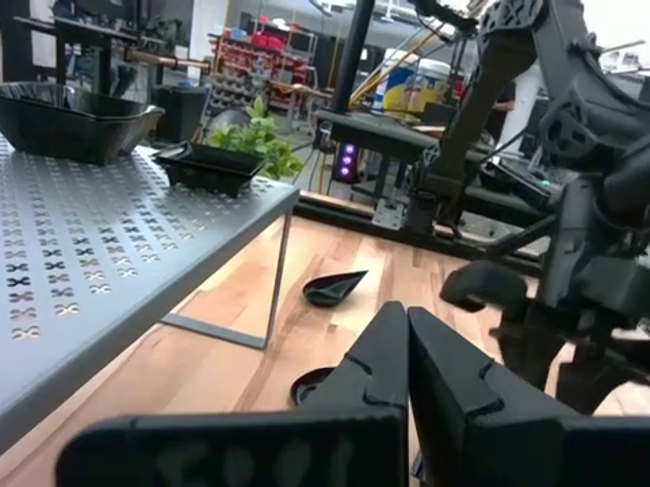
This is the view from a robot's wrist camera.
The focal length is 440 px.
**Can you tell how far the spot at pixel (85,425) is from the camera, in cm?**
The depth is 30 cm.

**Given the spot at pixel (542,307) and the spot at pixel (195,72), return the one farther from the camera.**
The spot at pixel (195,72) is further away.

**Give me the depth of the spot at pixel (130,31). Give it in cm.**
363 cm or so.

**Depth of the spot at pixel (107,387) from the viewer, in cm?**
Roughly 34 cm.

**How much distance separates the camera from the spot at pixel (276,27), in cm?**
Roughly 395 cm from the viewpoint.

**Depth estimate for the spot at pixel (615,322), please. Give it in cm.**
Somewhere near 27 cm.

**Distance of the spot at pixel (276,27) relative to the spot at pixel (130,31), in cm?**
Around 118 cm.

